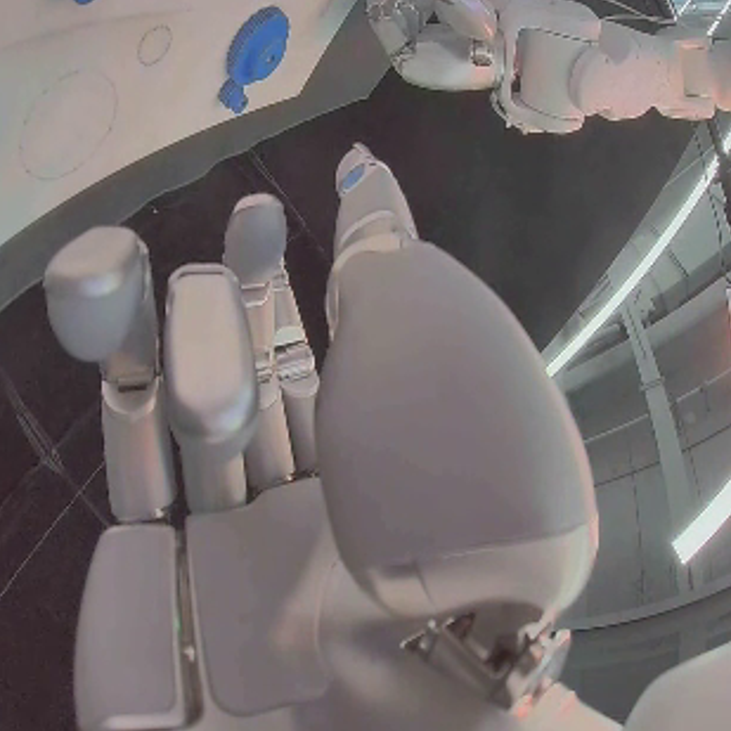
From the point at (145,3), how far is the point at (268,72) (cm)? 14 centimeters.
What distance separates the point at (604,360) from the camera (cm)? 225 centimeters.
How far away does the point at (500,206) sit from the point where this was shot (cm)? 96 centimeters.
